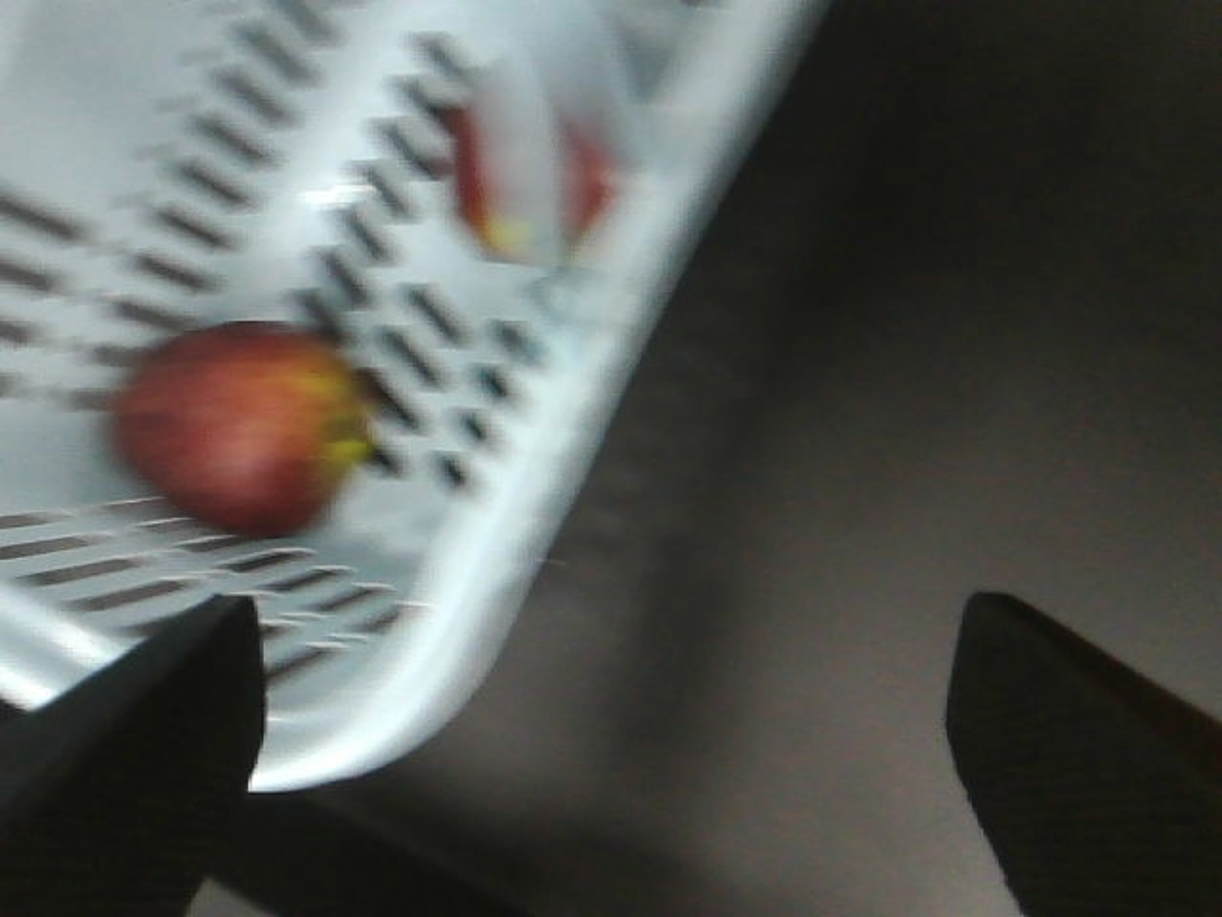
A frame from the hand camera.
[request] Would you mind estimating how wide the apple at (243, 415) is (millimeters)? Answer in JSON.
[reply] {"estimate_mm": 73}
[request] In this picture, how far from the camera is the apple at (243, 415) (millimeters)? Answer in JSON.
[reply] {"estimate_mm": 299}
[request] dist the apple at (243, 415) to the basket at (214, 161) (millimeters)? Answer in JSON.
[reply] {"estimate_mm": 80}
